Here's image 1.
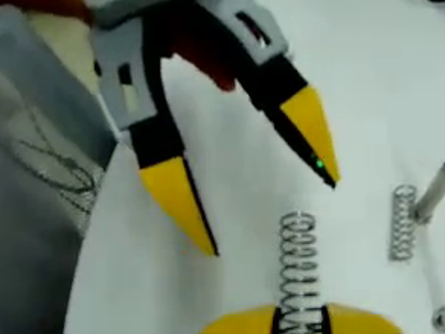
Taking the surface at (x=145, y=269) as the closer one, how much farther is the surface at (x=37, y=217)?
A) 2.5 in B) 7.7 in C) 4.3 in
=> A
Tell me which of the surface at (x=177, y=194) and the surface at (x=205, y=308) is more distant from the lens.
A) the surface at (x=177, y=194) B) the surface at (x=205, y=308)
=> B
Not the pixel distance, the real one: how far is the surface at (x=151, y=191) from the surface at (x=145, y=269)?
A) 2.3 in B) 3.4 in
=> B
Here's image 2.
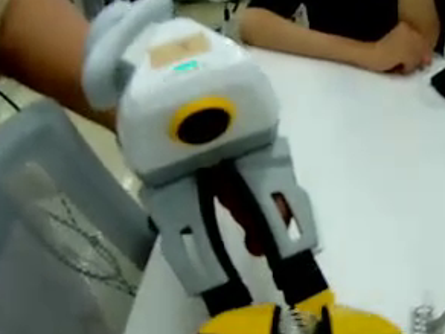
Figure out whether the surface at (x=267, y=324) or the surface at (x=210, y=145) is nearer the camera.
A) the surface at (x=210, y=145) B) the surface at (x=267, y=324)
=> B
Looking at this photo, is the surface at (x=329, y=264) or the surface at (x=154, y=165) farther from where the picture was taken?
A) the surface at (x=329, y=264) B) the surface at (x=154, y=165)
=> A
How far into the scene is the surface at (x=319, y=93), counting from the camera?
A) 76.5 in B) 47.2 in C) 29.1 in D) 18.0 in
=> D
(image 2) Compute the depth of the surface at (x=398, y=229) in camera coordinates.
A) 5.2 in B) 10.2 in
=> B
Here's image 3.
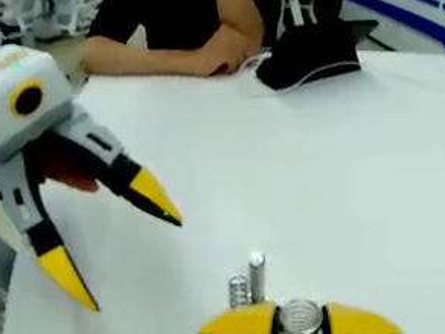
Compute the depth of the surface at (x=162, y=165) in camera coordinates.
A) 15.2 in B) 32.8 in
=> A
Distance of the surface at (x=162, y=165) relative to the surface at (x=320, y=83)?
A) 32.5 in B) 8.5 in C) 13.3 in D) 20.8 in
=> C
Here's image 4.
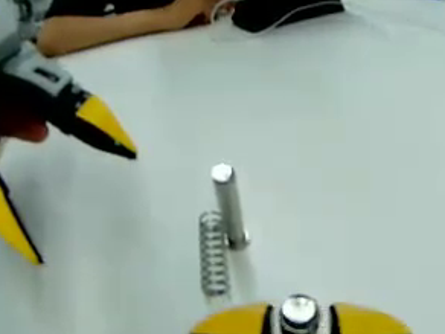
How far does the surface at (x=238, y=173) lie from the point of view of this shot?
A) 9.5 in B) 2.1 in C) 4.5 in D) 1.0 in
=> A
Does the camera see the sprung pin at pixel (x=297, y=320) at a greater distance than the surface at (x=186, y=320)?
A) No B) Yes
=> A
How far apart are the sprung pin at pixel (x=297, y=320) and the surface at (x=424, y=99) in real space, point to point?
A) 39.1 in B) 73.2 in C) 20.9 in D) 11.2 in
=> D
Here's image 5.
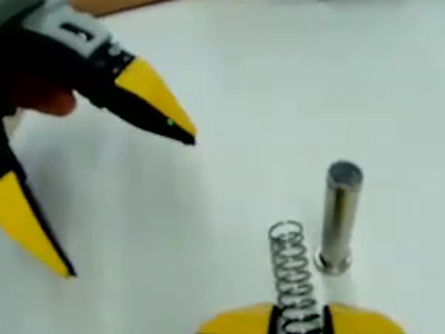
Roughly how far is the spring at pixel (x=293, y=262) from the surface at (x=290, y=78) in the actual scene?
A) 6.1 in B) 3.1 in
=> A
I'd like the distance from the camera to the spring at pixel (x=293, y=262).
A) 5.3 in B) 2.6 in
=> A
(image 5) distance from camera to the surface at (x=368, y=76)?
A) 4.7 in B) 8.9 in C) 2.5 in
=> B
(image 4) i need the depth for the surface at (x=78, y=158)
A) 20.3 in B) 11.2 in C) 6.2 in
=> B
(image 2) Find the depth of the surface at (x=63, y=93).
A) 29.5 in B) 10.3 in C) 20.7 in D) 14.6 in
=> B
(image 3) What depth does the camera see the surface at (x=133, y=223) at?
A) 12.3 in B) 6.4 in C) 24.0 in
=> A
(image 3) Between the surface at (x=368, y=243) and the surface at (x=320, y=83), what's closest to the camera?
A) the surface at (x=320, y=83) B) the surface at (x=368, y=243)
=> B
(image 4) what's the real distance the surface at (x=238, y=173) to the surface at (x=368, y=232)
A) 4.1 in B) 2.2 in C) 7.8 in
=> A
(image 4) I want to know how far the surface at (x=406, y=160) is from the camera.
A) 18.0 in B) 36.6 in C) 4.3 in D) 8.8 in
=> D
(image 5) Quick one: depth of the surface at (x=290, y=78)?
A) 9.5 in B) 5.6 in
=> A
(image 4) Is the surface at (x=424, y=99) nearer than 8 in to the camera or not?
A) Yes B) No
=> B
